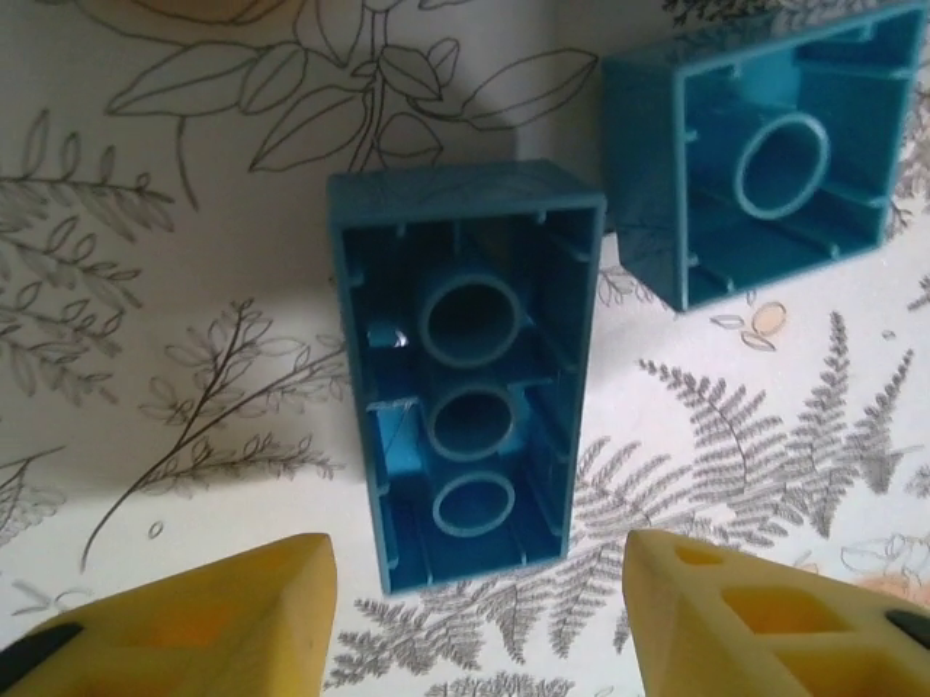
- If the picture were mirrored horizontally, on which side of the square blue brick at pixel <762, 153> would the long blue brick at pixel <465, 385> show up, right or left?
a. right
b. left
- a
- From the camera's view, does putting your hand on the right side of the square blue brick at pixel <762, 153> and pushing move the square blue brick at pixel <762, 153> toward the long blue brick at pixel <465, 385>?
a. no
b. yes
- b
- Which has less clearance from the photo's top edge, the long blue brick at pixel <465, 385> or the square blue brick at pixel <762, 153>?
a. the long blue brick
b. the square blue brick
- b
